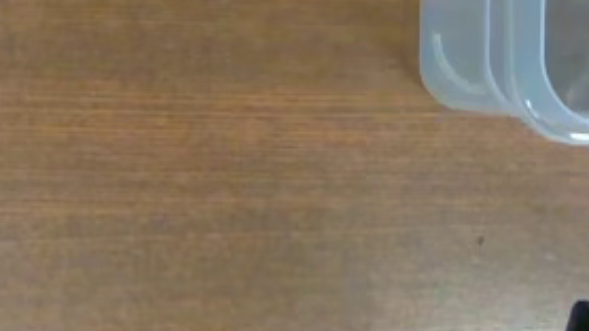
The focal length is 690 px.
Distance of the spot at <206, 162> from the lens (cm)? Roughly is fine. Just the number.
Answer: 27
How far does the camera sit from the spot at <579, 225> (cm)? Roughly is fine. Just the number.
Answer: 30
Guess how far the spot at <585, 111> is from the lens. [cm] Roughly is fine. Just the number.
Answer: 30
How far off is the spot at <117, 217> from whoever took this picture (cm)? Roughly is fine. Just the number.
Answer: 26
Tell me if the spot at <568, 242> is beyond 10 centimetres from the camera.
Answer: Yes
